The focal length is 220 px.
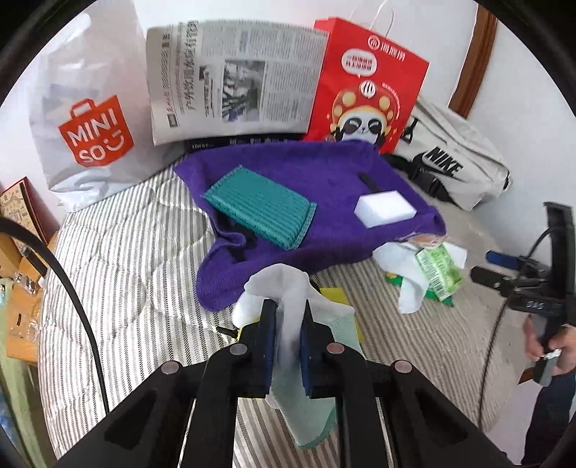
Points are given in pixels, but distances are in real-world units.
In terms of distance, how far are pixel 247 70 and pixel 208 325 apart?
1.114ft

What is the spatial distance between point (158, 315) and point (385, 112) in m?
0.497

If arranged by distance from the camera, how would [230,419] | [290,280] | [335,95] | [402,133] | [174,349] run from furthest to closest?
[402,133]
[335,95]
[174,349]
[290,280]
[230,419]

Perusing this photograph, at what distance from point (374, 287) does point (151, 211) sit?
0.298 metres

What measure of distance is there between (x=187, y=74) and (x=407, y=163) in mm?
476

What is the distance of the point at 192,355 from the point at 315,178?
0.301 metres

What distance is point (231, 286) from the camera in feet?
0.620

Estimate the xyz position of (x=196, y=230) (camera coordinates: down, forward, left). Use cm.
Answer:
(-2.3, 24.8, 10.5)

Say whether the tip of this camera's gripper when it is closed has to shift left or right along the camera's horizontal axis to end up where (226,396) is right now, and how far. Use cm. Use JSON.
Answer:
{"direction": "left", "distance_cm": 1.7}

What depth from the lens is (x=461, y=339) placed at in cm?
20.8

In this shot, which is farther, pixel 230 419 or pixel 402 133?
pixel 402 133

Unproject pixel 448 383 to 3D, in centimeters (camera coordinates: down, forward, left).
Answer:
(15.8, 17.1, -19.3)

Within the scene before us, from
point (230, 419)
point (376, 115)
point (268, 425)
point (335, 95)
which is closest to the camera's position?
point (230, 419)

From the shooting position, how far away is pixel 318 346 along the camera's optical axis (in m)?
0.078

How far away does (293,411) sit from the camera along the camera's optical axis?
3.41 inches

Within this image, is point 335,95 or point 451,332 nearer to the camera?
point 451,332

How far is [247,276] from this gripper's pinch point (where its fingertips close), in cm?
6.9

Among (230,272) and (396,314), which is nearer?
(230,272)

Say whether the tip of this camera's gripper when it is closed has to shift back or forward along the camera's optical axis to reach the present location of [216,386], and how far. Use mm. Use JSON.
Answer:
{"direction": "back", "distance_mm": 75}

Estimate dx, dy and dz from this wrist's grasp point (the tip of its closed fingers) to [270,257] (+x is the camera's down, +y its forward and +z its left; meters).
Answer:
(-0.028, 0.066, 0.012)

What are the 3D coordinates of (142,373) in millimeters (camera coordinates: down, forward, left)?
(110, 144, 127)

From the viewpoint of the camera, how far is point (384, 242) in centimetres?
26.1

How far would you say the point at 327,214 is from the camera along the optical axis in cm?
29.2

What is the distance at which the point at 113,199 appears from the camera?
25.4 centimetres

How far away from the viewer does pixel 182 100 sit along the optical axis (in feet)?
0.740

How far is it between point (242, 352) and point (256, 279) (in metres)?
0.049

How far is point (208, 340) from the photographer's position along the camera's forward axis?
0.586 ft
